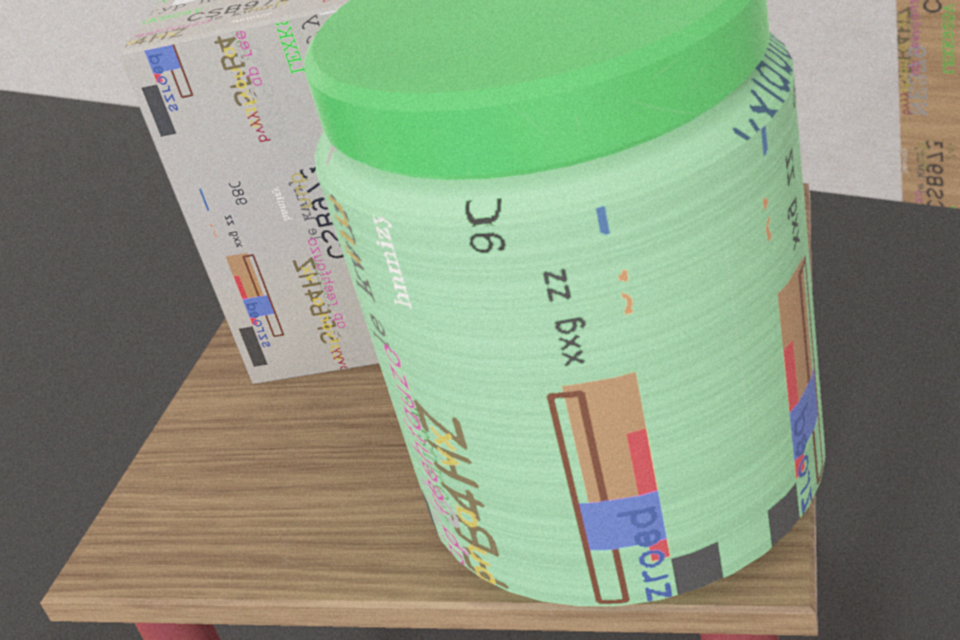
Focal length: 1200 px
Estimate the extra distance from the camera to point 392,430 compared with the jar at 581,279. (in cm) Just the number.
11.2
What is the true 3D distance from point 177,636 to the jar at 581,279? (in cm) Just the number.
15.9
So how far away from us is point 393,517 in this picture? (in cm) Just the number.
27.3
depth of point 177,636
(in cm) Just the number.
29.0
